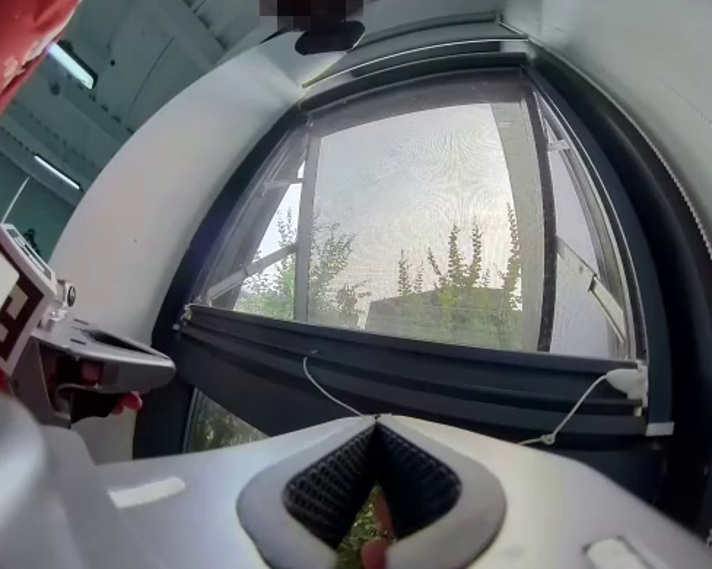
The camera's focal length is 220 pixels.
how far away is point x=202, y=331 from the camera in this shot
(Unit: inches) Somewhere near 13.1 in.
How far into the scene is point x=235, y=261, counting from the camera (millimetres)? It's 520 mm away.
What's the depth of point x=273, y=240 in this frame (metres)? Approximately 0.634 m.
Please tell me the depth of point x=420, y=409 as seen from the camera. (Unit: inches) That's 5.9 in.
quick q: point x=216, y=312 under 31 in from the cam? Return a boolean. True
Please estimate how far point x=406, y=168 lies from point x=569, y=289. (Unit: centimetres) That's roughly 49.1 cm.
